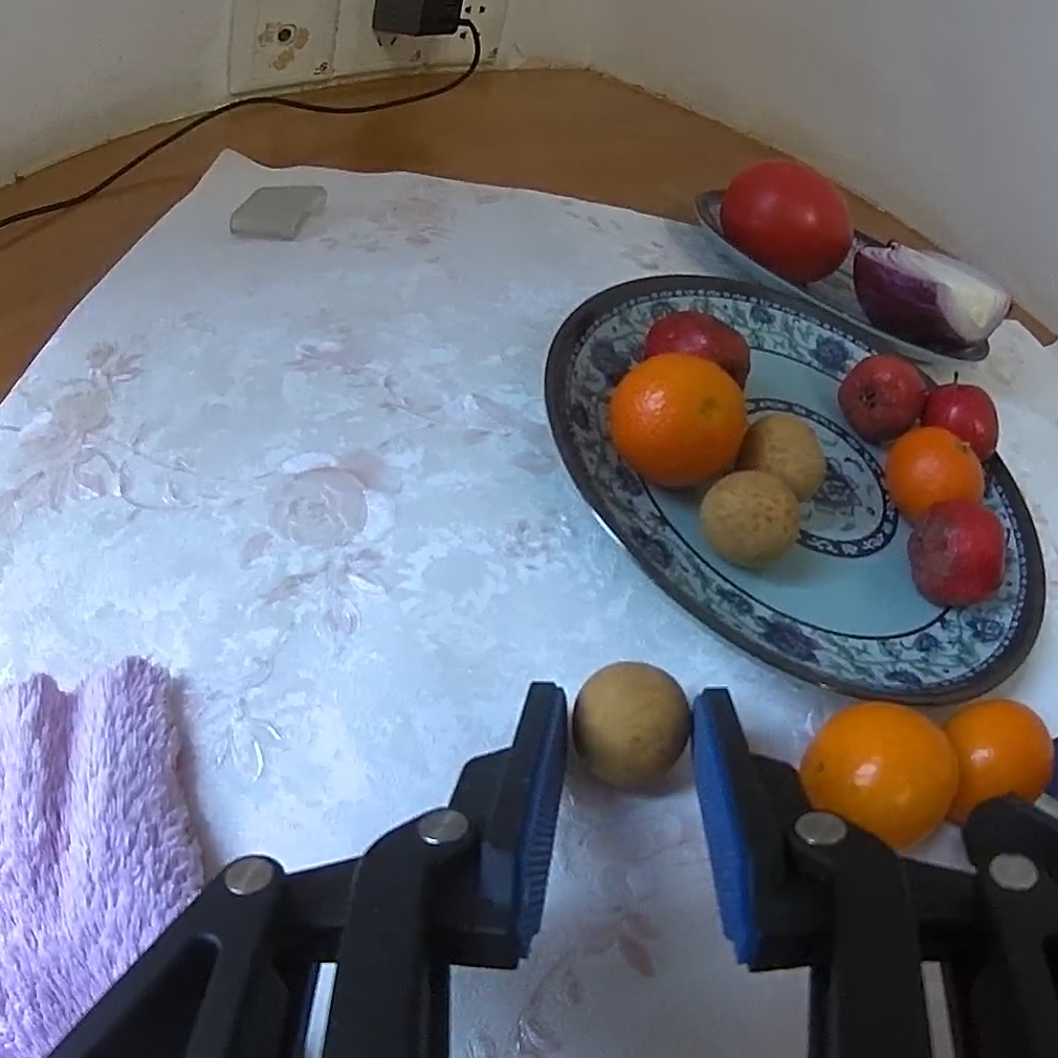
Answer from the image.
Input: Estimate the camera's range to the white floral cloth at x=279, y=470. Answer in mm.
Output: 147 mm
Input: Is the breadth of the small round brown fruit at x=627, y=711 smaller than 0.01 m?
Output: no
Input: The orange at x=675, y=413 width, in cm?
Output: 3.4 cm
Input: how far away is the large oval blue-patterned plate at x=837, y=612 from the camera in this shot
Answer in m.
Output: 0.164 m
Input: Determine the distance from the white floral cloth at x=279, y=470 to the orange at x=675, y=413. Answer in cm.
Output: 10.0 cm
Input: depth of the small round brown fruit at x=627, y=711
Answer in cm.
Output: 11.5 cm
